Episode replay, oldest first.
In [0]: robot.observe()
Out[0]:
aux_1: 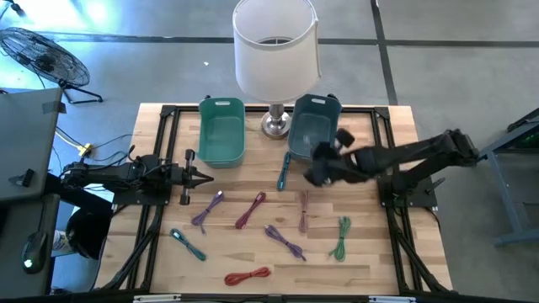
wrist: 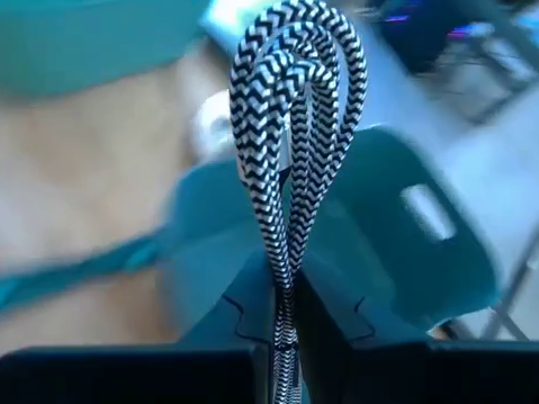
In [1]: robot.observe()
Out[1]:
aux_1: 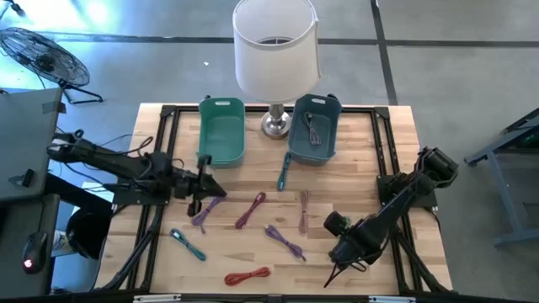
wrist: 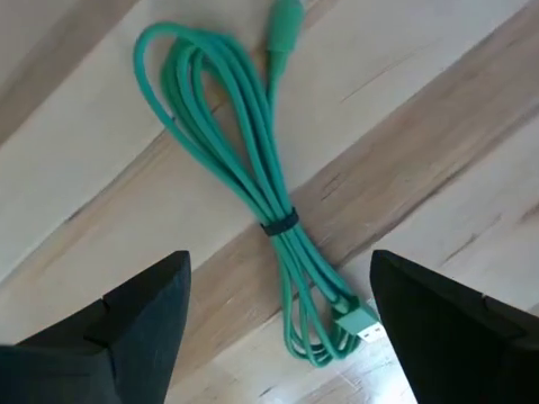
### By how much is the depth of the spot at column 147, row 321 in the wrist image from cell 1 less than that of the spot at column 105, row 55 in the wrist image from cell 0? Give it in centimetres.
27.2 cm

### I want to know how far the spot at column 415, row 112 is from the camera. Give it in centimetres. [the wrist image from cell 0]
around 241.8 cm

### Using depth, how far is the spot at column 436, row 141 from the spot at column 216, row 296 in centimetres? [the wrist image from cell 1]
around 11.6 cm

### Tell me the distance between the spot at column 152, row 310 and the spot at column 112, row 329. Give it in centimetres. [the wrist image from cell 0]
around 3.3 cm

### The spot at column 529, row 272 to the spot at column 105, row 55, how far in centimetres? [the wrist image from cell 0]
around 250.9 cm

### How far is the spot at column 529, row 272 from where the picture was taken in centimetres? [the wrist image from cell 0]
around 214.7 cm

